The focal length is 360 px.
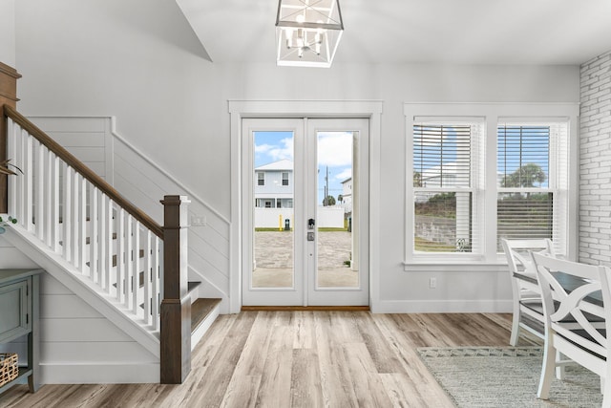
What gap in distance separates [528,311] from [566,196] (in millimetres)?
1940

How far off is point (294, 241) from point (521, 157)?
2.73m

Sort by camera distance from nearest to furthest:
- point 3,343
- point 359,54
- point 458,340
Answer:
point 3,343 → point 458,340 → point 359,54

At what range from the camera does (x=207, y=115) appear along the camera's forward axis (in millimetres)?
3895

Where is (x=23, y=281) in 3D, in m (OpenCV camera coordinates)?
(-1.75, 0.48, 2.22)

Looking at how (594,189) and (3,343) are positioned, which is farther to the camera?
(594,189)

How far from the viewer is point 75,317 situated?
94.5 inches

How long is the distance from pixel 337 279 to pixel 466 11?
2.86 metres

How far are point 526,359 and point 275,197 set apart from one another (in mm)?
2752

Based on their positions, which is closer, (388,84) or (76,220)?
(76,220)

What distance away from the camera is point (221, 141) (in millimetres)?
3904

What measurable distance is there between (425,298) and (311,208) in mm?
1606

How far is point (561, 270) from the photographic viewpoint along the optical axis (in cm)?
188

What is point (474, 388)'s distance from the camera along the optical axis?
2.33 meters

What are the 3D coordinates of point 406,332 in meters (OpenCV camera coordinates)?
(0.94, 1.20, 3.33)

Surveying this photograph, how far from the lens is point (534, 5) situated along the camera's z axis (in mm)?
2742

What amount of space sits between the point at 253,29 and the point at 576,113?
3553mm

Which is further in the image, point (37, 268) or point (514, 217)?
point (514, 217)

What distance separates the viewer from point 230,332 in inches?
133

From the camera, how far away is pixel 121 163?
12.7ft

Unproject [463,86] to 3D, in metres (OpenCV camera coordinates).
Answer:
(1.74, -1.30, 3.95)

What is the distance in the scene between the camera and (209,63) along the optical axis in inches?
153

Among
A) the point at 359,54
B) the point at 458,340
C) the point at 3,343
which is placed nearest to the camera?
the point at 3,343
